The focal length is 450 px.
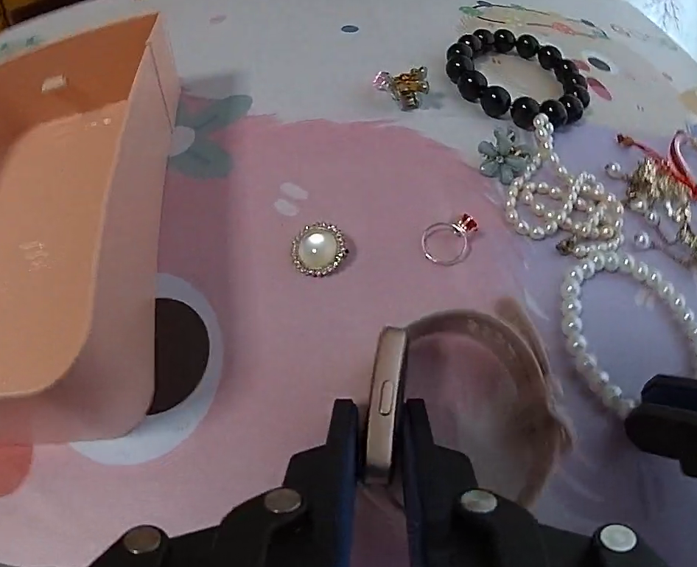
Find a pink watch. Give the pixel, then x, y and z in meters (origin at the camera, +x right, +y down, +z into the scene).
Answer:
[469, 384], at (0.038, 0.032, 0.137)

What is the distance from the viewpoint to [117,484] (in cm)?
11.5

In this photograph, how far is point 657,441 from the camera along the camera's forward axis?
0.110 metres

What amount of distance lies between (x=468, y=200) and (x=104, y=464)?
16.4 centimetres

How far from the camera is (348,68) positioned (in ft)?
0.741

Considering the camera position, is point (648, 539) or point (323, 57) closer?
point (648, 539)

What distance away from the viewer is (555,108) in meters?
0.198

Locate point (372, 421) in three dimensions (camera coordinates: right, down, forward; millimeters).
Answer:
(6, 33, 105)

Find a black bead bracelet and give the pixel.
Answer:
[517,78]

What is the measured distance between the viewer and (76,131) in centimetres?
19.4

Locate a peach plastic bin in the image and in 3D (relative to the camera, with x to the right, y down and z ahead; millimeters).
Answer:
[5,259], at (-148, -12, 154)

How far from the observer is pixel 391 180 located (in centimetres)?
18.1

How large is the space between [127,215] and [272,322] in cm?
5.8

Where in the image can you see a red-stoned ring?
[447, 242]

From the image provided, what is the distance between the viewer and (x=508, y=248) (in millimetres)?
165

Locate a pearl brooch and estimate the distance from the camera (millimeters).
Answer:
(320,250), 160 millimeters

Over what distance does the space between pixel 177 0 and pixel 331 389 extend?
31.8cm

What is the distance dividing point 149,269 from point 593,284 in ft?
0.541

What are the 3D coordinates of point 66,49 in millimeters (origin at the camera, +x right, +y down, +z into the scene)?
(-140, -116, 170)

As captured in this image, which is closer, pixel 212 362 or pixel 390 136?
pixel 212 362

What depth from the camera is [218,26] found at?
0.255 m

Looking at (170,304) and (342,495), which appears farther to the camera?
(170,304)
